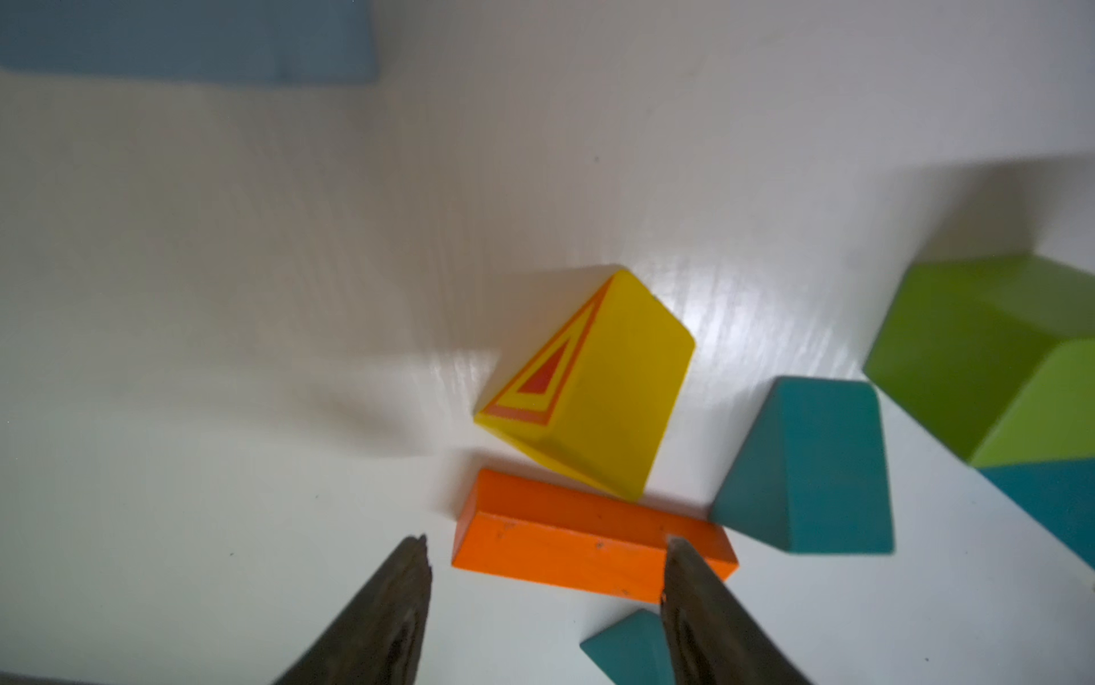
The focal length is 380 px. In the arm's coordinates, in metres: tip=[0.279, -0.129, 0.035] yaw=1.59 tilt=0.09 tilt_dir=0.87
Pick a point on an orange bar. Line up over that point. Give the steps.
Orange bar: pixel (562, 510)
Where the gripper would land: (541, 488)
Gap right in the image: about 0.006 m
Gap up in the image: about -0.007 m
Image right, in the arm's axes = (cos(yaw), sin(yaw)) = (cos(1.59), sin(1.59)) = (-0.019, 1.000)
Image up, in the arm's axes = (-sin(yaw), cos(yaw)) = (-1.000, -0.019)
Move = gap right * image right + gap up * image up = 0.006 * (-0.019, 1.000) + (-0.007) * (-1.000, -0.019) = (0.007, 0.006) m
Goal = tip + move = (0.279, -0.129) + (0.007, 0.006) = (0.286, -0.123) m
Distance to move = sqrt(0.007^2 + 0.006^2) = 0.009 m
Already lined up (within 0.02 m)? 0.009 < 0.02, so yes
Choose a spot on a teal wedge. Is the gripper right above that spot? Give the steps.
Teal wedge: pixel (811, 469)
Where the gripper would land: (541, 488)
Gap right in the image: about 0.069 m
Gap up in the image: about 0.015 m
Image right, in the arm's axes = (cos(yaw), sin(yaw)) = (cos(1.59), sin(1.59)) = (-0.019, 1.000)
Image up, in the arm's axes = (-sin(yaw), cos(yaw)) = (-1.000, -0.019)
Move = gap right * image right + gap up * image up = 0.069 * (-0.019, 1.000) + 0.015 * (-1.000, -0.019) = (-0.016, 0.069) m
Goal = tip + move = (0.279, -0.129) + (-0.016, 0.069) = (0.263, -0.060) m
Distance to move = sqrt((-0.016)^2 + 0.069^2) = 0.071 m
Lined up (within 0.02 m)? 0.071 >= 0.02, so no
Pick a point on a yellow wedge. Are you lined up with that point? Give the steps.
Yellow wedge: pixel (599, 386)
Where the gripper would land: (541, 488)
Gap right in the image: about 0.011 m
Gap up in the image: about 0.046 m
Image right, in the arm's axes = (cos(yaw), sin(yaw)) = (cos(1.59), sin(1.59)) = (-0.019, 1.000)
Image up, in the arm's axes = (-sin(yaw), cos(yaw)) = (-1.000, -0.019)
Move = gap right * image right + gap up * image up = 0.011 * (-0.019, 1.000) + 0.046 * (-1.000, -0.019) = (-0.046, 0.010) m
Goal = tip + move = (0.279, -0.129) + (-0.046, 0.010) = (0.233, -0.119) m
Distance to move = sqrt((-0.046)^2 + 0.010^2) = 0.047 m
Lined up (within 0.02 m)? 0.047 >= 0.02, so no
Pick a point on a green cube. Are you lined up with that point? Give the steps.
Green cube: pixel (994, 356)
Where the gripper would land: (541, 488)
Gap right in the image: about 0.085 m
Gap up in the image: about 0.052 m
Image right, in the arm's axes = (cos(yaw), sin(yaw)) = (cos(1.59), sin(1.59)) = (-0.019, 1.000)
Image up, in the arm's axes = (-sin(yaw), cos(yaw)) = (-1.000, -0.019)
Move = gap right * image right + gap up * image up = 0.085 * (-0.019, 1.000) + 0.052 * (-1.000, -0.019) = (-0.054, 0.084) m
Goal = tip + move = (0.279, -0.129) + (-0.054, 0.084) = (0.225, -0.045) m
Distance to move = sqrt((-0.054)^2 + 0.084^2) = 0.100 m
Lined up (within 0.02 m)? 0.100 >= 0.02, so no
